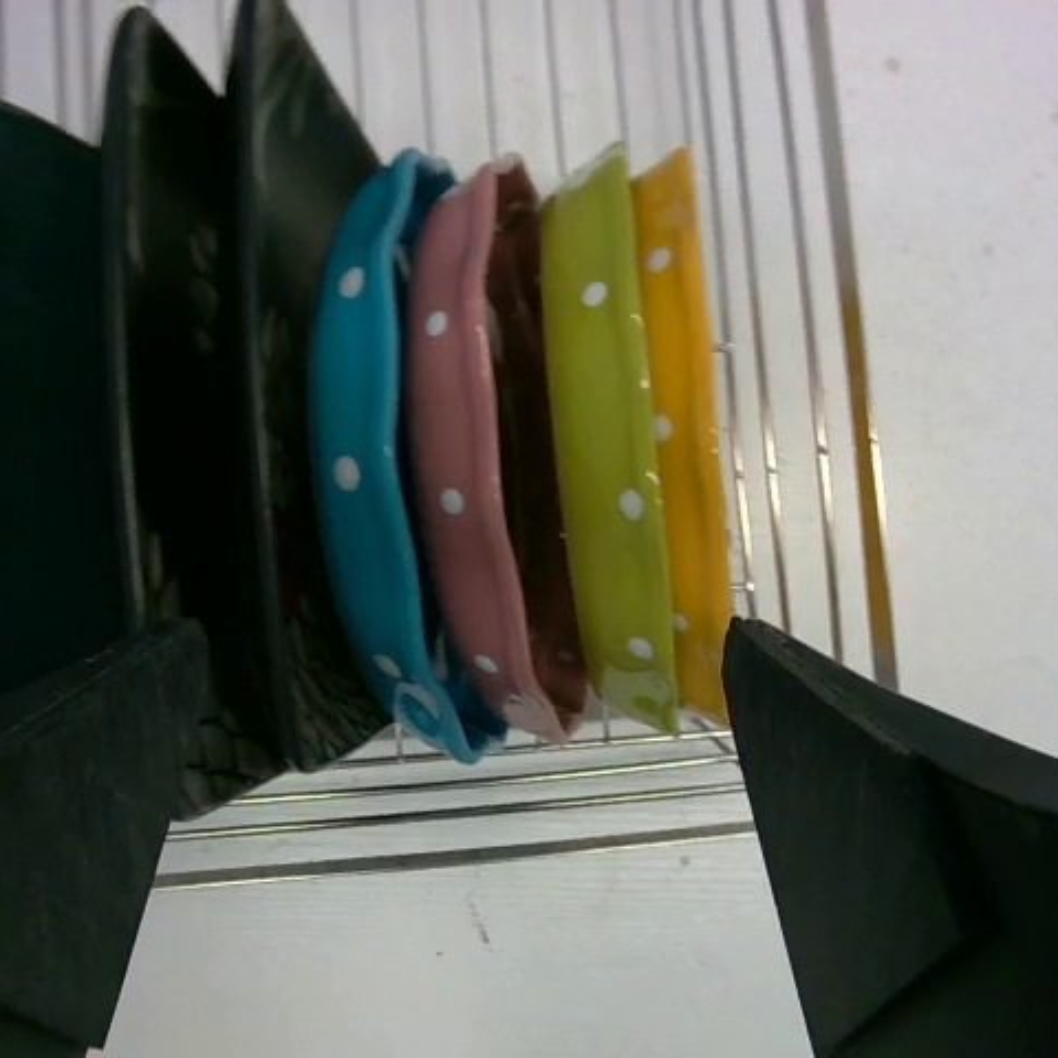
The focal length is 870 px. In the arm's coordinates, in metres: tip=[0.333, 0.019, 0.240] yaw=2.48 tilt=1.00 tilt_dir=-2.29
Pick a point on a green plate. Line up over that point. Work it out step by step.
Green plate: pixel (605, 417)
Spot straight below the gripper: (449, 637)
Offset right in the image ≈ 0.036 m
Offset up in the image ≈ 0.052 m
Image right, in the arm's axes = (cos(yaw), sin(yaw)) = (cos(2.48), sin(2.48)) = (-0.789, 0.614)
Image up, in the arm's axes = (-sin(yaw), cos(yaw)) = (-0.614, -0.789)
Move = offset right × image right + offset up × image up = 0.036 × (-0.789, 0.614) + 0.052 × (-0.614, -0.789) = (-0.060, -0.019) m
Goal = tip + move = (0.333, 0.019) + (-0.060, -0.019) = (0.273, 0.000) m
Length of the move = √((-0.060)² + (-0.019)²) = 0.063 m
Lined up before the move (within 0.02 m)? 0.063 ≥ 0.02, so no
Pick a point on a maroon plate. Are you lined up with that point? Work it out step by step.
Maroon plate: pixel (470, 441)
Spot straight below the gripper: (449, 637)
Offset right in the image ≈ 0.004 m
Offset up in the image ≈ 0.046 m
Image right, in the arm's axes = (cos(yaw), sin(yaw)) = (cos(2.48), sin(2.48)) = (-0.789, 0.614)
Image up, in the arm's axes = (-sin(yaw), cos(yaw)) = (-0.614, -0.789)
Move = offset right × image right + offset up × image up = 0.004 × (-0.789, 0.614) + 0.046 × (-0.614, -0.789) = (-0.031, -0.034) m
Goal = tip + move = (0.333, 0.019) + (-0.031, -0.034) = (0.302, -0.015) m
Length of the move = √((-0.031)² + (-0.034)²) = 0.046 m
Lined up (within 0.02 m)? 0.046 ≥ 0.02, so no
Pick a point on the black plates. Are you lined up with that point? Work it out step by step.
Black plates: pixel (294, 331)
Spot straight below the gripper: (449, 637)
Offset right in the image ≈ -0.037 m
Offset up in the image ≈ 0.071 m
Image right, in the arm's axes = (cos(yaw), sin(yaw)) = (cos(2.48), sin(2.48)) = (-0.789, 0.614)
Image up, in the arm's axes = (-sin(yaw), cos(yaw)) = (-0.614, -0.789)
Move = offset right × image right + offset up × image up = -0.037 × (-0.789, 0.614) + 0.071 × (-0.614, -0.789) = (-0.014, -0.079) m
Goal = tip + move = (0.333, 0.019) + (-0.014, -0.079) = (0.319, -0.060) m
Length of the move = √((-0.014)² + (-0.079)²) = 0.080 m
Lined up (within 0.02 m)? 0.080 ≥ 0.02, so no
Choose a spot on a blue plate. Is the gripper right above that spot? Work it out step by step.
Blue plate: pixel (360, 441)
Spot straight below the gripper: (449, 637)
Offset right in the image ≈ -0.022 m
Offset up in the image ≈ 0.044 m
Image right, in the arm's axes = (cos(yaw), sin(yaw)) = (cos(2.48), sin(2.48)) = (-0.789, 0.614)
Image up, in the arm's axes = (-sin(yaw), cos(yaw)) = (-0.614, -0.789)
Move = offset right × image right + offset up × image up = -0.022 × (-0.789, 0.614) + 0.044 × (-0.614, -0.789) = (-0.010, -0.048) m
Goal = tip + move = (0.333, 0.019) + (-0.010, -0.048) = (0.323, -0.029) m
Length of the move = √((-0.010)² + (-0.048)²) = 0.049 m
Lined up (within 0.02 m)? 0.049 ≥ 0.02, so no
